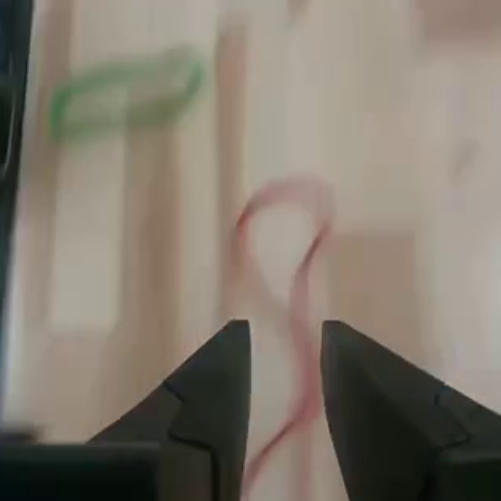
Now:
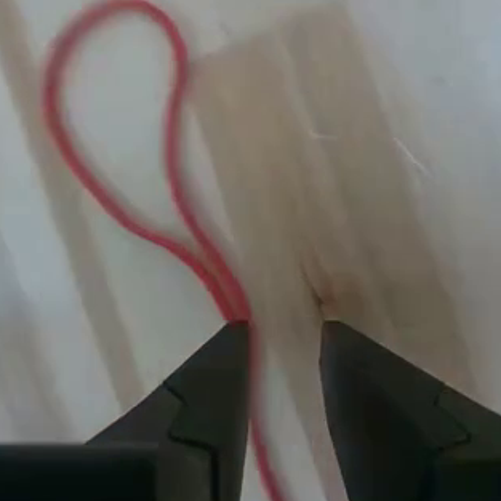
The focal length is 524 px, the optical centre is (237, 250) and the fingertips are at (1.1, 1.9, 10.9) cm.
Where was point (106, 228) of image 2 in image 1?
[247, 308]
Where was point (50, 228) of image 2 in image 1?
[211, 300]
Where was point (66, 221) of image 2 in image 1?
[223, 299]
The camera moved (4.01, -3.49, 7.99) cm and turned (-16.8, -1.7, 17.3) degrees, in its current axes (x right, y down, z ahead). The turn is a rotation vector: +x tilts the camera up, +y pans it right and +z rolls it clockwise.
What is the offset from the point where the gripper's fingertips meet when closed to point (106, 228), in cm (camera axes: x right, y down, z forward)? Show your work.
In image 1: (247, 308)
Lens distortion: small
Corrected for the turn = (247, 308) rotated by (16.8, 1.7, -17.3) degrees = (256, 147)
Disparity in x = 256 − 106 = 150 px
Pixels from centre = 256 − 237 = 19 px
Depth = (focal length × move right − pixels from centre × move ahead) / disparity = (524 × 4.01 − 19 × 7.99) / 150 = (2101.24 − 151.81) / 150 = 1949.43 / 150 = 13.0 cm
Right of the camera = (x − centre x) × depth / focal length = (106 − 237) × 13.0 / 524 = -3.2 cm
Down from the camera = (y − centre y) × depth / focal length = (228 − 250) × 13.0 / 524 = -0.5 cm
Offset = (right, down, depth) − fingertips = (-3.2, -0.5, 13.0) − (1.1, 1.9, 10.9) = (-4.3, -2.4, 2.1) cm
Between the fingers? no
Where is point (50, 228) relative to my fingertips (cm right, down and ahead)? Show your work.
In image 1: (211, 300)
Lens distortion: small
Corrected for the turn = (211, 300) rotated by (16.8, 1.7, -17.3) degrees = (219, 150)
Disparity in x = 219 − 50 = 169 px
Pixels from centre = 219 − 237 = -18 px
Depth = (focal length × move right − pixels from centre × move ahead) / disparity = (524 × 4.01 − (-18) × 7.99) / 169 = (2101.24 − (-143.82)) / 169 = 2245.06 / 169 = 13.3 cm
Right of the camera = (x − centre x) × depth / focal length = (50 − 237) × 13.3 / 524 = -4.7 cm
Down from the camera = (y − centre y) × depth / focal length = (228 − 250) × 13.3 / 524 = -0.6 cm
Offset = (right, down, depth) − fingertips = (-4.7, -0.6, 13.3) − (1.1, 1.9, 10.9) = (-5.8, -2.5, 2.4) cm
Between the fingers? no
